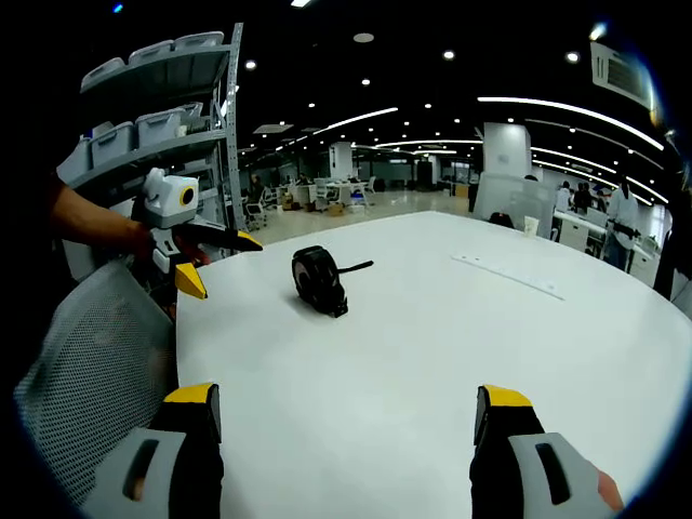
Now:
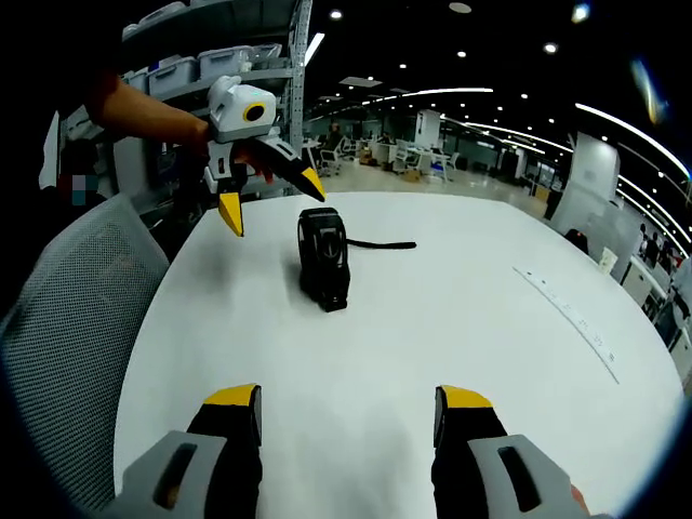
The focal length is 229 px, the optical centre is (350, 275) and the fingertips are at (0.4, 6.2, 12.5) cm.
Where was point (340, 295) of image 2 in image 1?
[342, 304]
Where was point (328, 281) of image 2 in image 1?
[330, 296]
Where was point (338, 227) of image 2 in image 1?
[329, 257]
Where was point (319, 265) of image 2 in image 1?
[323, 285]
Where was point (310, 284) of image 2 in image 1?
[318, 302]
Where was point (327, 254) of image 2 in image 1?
[328, 275]
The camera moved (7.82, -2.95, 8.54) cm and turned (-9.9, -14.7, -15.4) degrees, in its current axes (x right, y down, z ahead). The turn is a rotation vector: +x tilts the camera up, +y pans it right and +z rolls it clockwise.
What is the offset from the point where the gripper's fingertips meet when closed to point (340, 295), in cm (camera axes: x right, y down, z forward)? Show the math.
In image 1: (342, 304)
Lens distortion: small
Corrected for the turn = (342, 304) rotated by (9.9, 14.7, 15.4) degrees = (399, 270)
Disparity in x = 399 - 340 = 59 px
Pixels from centre = 399 - 350 = 49 px
Depth = (focal length * move right - pixels from centre * move ahead) / disparity = (229 * 7.82 - 49 * 8.54) / 59 = (1790.78 - 418.46) / 59 = 1372.32 / 59 = 23.3 cm
Right of the camera = (x - centre x) * depth / focal length = (340 - 350) * 23.3 / 229 = -1.0 cm
Down from the camera = (y - centre y) * depth / focal length = (295 - 275) * 23.3 / 229 = 2.0 cm
From the fingertips = (right, down, depth) - fingertips = (-1.0, 2.0, 23.3) - (0.4, 6.2, 12.5) = (-1.4, -4.2, 10.8) cm
Between the fingers? no
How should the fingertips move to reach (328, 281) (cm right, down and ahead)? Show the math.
In image 1: (330, 296)
Lens distortion: small
Corrected for the turn = (330, 296) rotated by (9.9, 14.7, 15.4) degrees = (389, 258)
Disparity in x = 389 - 328 = 61 px
Pixels from centre = 389 - 350 = 39 px
Depth = (focal length * move right - pixels from centre * move ahead) / disparity = (229 * 7.82 - 39 * 8.54) / 61 = (1790.78 - 333.06) / 61 = 1457.72 / 61 = 23.9 cm
Right of the camera = (x - centre x) * depth / focal length = (328 - 350) * 23.9 / 229 = -2.3 cm
Down from the camera = (y - centre y) * depth / focal length = (281 - 275) * 23.9 / 229 = 0.6 cm
From the fingertips = (right, down, depth) - fingertips = (-2.3, 0.6, 23.9) - (0.4, 6.2, 12.5) = (-2.7, -5.6, 11.4) cm
Between the fingers? no
